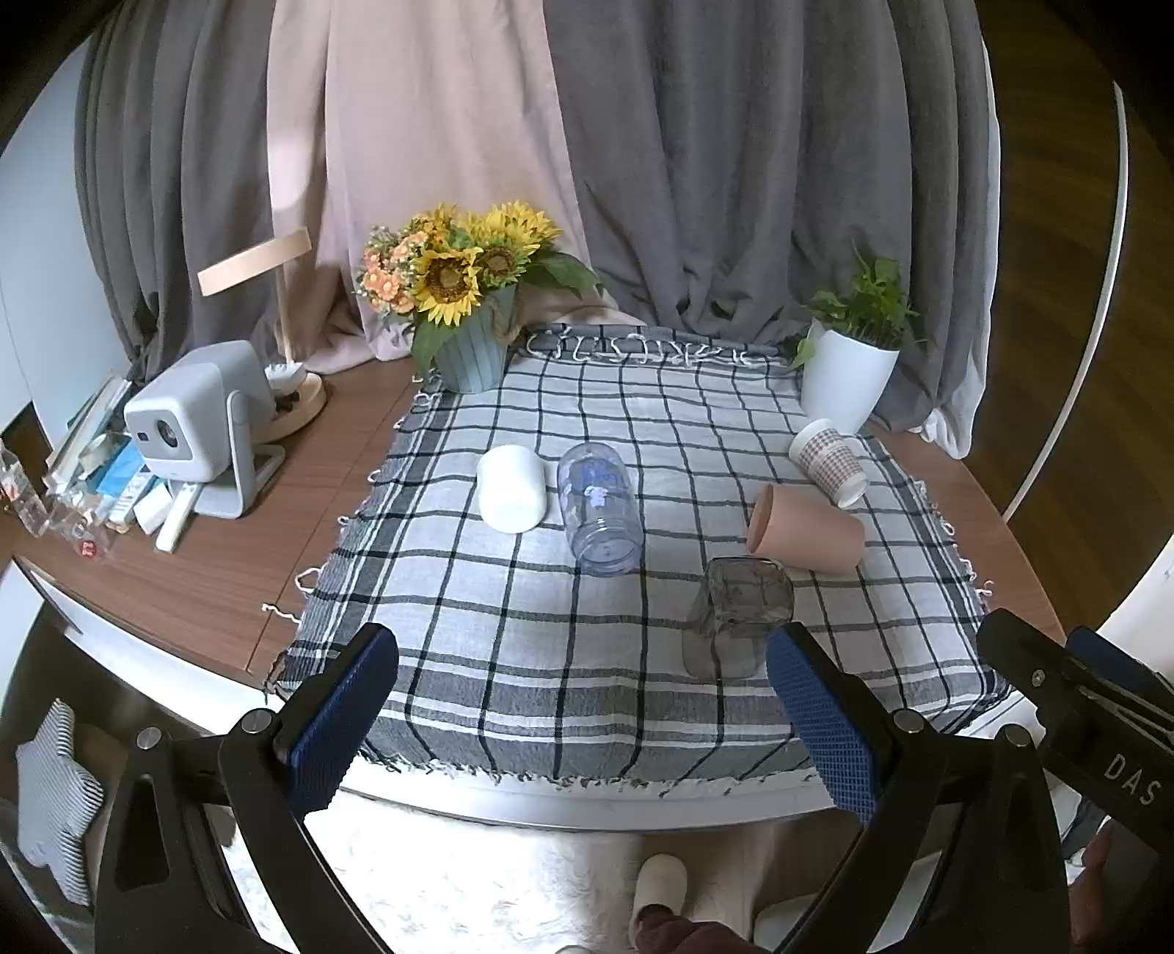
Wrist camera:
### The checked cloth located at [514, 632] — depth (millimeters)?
355 mm

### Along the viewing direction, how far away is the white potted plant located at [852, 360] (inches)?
19.9 in

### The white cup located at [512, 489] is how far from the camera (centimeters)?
40.3 cm

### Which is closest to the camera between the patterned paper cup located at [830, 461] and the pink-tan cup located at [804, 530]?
the pink-tan cup

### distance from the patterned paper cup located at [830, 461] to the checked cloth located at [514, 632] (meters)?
0.386 m

